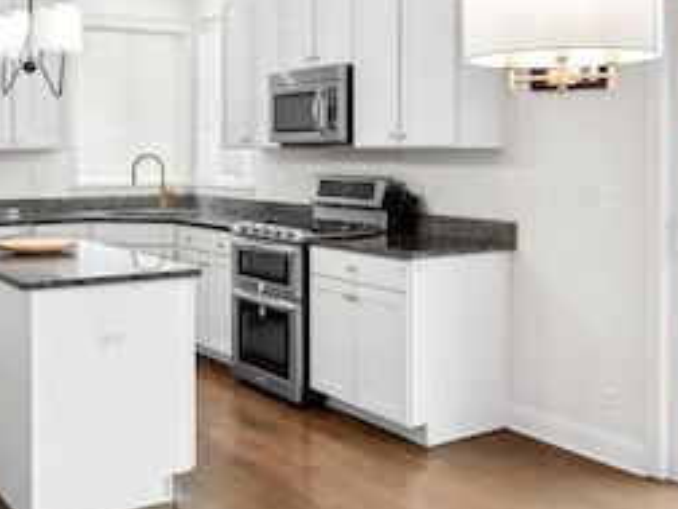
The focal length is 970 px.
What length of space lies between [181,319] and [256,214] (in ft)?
9.44

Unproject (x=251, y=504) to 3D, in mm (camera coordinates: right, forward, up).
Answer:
(-330, 3754, -922)

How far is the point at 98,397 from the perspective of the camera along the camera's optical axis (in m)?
3.59

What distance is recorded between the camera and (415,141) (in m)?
4.73

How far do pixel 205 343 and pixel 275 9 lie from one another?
2125 millimetres

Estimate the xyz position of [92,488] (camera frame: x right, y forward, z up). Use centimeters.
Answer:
(-89, 361, -83)

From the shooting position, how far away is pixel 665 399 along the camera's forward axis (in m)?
3.98

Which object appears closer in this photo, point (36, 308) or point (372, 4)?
point (36, 308)

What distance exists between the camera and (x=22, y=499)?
3537 millimetres

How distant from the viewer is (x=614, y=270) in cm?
411

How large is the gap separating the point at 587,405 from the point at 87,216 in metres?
3.49

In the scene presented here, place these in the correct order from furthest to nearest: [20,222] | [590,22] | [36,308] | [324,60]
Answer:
[20,222] → [324,60] → [36,308] → [590,22]

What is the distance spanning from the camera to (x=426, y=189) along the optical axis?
5.15 meters

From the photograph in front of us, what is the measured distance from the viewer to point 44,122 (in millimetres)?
6393

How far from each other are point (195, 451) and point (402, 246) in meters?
1.38

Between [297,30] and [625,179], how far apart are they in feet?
7.44

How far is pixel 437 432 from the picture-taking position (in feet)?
14.6

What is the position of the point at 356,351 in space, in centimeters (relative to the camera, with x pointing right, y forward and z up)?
(8, 468, -45)

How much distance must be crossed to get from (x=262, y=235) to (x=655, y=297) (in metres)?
2.15

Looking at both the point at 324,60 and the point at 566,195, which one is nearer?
the point at 566,195

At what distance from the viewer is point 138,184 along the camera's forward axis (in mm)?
7195

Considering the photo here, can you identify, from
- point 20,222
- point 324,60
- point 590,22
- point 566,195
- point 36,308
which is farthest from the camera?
point 20,222

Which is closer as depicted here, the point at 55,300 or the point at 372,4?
the point at 55,300
